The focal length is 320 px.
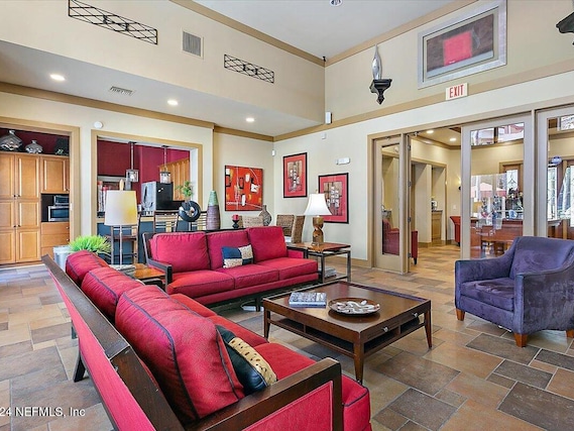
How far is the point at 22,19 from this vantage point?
3.63 m

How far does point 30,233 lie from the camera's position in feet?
21.5

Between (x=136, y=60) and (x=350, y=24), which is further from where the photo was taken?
(x=350, y=24)

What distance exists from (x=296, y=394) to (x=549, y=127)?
482 centimetres

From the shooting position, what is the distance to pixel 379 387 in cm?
214

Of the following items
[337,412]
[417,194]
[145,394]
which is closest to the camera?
[145,394]

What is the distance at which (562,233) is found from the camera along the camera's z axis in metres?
4.01

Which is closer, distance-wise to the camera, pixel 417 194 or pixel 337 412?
pixel 337 412

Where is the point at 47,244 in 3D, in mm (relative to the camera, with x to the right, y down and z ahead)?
(-4830, 592, 6715)

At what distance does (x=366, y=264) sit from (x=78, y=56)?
5.39 metres

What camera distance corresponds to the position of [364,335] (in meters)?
2.02

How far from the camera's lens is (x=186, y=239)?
3.70 meters

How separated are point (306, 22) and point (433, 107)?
2.53 metres

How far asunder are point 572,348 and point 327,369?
8.93 ft

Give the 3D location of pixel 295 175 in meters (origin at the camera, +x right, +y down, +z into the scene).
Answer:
(0.19, -0.94, 7.60)

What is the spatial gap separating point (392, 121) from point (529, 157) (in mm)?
2193

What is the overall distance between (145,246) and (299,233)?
3804mm

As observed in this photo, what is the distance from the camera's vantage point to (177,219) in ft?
18.0

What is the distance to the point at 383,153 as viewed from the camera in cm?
601

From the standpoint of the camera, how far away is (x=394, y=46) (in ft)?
18.4

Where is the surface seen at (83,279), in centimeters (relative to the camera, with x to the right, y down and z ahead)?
(-110, 34, 178)

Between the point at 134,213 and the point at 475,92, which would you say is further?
the point at 475,92

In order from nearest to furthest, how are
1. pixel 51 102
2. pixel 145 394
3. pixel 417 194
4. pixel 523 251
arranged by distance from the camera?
pixel 145 394 < pixel 523 251 < pixel 51 102 < pixel 417 194
